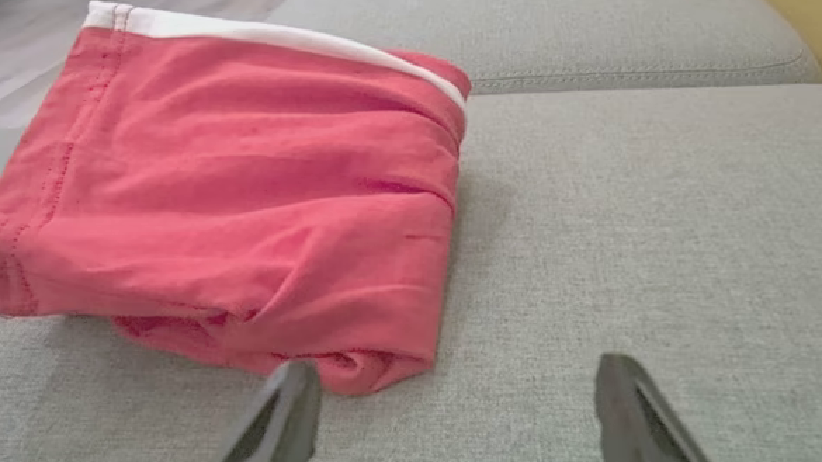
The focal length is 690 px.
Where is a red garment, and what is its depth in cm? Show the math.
Location: (218, 209)
Endpoints: (20, 144), (449, 239)
Size in the image = √((449 − 20)² + (239 − 144)²) = 439 px
Actual size ≈ 15.1 cm
Distance = focal length × actual size / size in the image = 690 × 15.1 / 439 = 23.7 cm
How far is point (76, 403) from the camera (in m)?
0.21
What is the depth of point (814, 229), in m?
0.26
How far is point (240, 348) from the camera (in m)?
0.20
